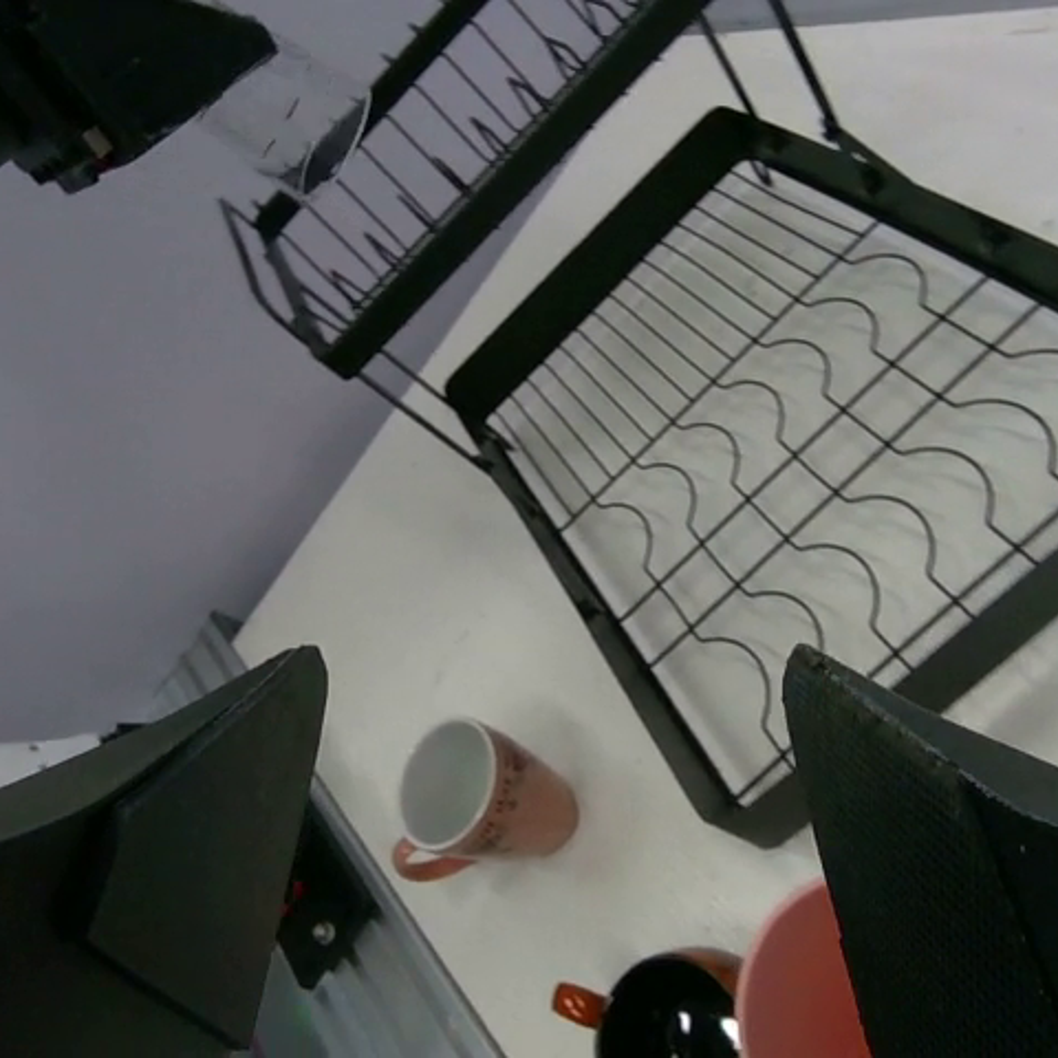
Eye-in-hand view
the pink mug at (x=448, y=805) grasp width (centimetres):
6.4
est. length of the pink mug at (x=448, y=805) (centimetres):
9.7
